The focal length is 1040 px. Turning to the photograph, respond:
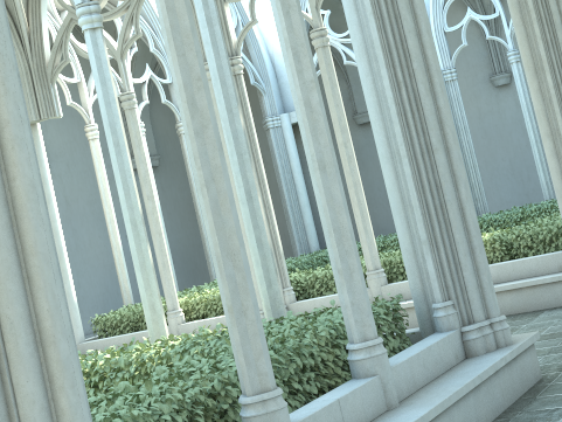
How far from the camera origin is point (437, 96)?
798 cm

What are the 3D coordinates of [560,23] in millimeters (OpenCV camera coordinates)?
(3275, -2187, 11921)

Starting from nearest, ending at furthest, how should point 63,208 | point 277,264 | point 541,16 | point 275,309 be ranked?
1. point 275,309
2. point 541,16
3. point 277,264
4. point 63,208

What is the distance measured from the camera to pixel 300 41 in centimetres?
668

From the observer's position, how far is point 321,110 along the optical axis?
6.68 m

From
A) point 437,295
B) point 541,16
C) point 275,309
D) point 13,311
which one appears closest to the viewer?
point 13,311

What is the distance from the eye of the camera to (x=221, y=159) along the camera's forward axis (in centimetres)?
558

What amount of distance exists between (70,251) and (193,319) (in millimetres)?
8082

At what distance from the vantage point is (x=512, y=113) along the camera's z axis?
2530 centimetres

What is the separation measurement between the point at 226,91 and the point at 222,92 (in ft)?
0.12

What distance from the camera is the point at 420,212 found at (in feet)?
25.8

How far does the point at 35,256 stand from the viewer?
13.2 feet

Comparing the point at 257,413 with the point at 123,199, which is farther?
the point at 123,199

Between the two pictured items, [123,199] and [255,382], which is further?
[123,199]

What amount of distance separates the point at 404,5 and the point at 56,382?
489 cm

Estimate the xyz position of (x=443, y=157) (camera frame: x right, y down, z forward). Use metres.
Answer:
(1.25, -0.41, 7.95)

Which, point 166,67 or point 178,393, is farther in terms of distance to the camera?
point 166,67

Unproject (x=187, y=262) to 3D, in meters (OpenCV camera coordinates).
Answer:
(-2.35, 1.28, 26.43)

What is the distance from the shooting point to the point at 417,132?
312 inches

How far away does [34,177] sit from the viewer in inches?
160

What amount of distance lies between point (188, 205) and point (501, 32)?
909cm

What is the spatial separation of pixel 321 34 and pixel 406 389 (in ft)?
24.8

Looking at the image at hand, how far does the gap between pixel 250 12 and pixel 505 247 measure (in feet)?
15.4
